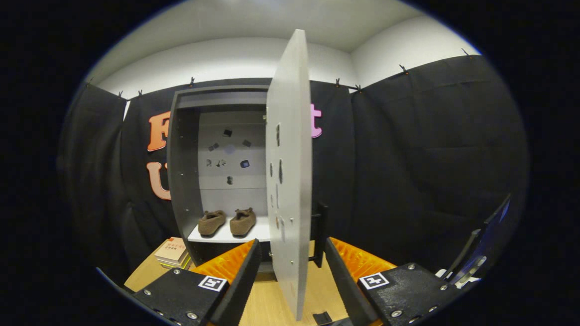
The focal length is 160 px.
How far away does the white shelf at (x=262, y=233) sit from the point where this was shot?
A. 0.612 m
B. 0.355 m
A

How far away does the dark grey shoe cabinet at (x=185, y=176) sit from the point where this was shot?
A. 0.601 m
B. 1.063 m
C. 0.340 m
A

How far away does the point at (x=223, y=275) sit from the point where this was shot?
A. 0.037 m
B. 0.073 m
B

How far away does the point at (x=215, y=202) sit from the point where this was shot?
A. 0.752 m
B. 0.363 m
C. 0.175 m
A

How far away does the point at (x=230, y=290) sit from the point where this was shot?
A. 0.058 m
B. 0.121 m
A

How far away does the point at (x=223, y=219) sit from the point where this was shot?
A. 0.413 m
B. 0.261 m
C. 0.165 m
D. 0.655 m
D

